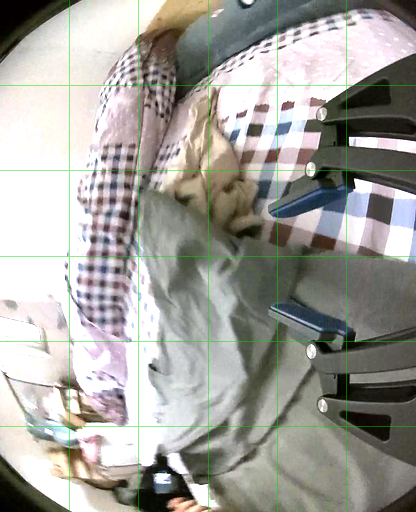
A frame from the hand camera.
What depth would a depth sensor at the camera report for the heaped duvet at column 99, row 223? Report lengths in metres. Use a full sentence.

Seen from the camera, the heaped duvet at column 99, row 223 lies at a depth of 0.534 metres.

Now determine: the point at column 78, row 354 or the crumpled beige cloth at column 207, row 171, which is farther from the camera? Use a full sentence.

Between the crumpled beige cloth at column 207, row 171 and the point at column 78, row 354, the one that lies farther from the camera is the point at column 78, row 354.

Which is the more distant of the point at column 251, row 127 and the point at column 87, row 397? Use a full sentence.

Of the point at column 251, row 127 and the point at column 87, row 397, the one sitting further away is the point at column 87, row 397.

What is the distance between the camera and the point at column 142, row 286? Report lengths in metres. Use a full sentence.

The point at column 142, row 286 lies at roughly 0.490 metres from the camera.

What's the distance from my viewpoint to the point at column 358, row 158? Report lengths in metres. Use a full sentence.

The distance from the camera to the point at column 358, row 158 is 0.047 metres.

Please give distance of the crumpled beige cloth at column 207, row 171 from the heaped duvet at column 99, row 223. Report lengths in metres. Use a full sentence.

A string stretched from the crumpled beige cloth at column 207, row 171 to the heaped duvet at column 99, row 223 would measure 0.491 metres.

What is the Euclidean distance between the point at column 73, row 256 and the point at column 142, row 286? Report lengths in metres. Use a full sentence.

As the crow flies, the point at column 73, row 256 to the point at column 142, row 286 is 0.351 metres.

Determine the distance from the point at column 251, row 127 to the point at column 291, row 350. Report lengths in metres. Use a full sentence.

distance from the point at column 251, row 127 to the point at column 291, row 350 is roughly 0.306 metres

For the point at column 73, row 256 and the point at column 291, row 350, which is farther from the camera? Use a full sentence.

Given the point at column 73, row 256 and the point at column 291, row 350, the farther one from the lens is the point at column 73, row 256.

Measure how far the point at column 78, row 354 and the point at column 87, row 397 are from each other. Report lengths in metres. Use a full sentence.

Going straight from the point at column 78, row 354 to the point at column 87, row 397 covers 0.279 metres.

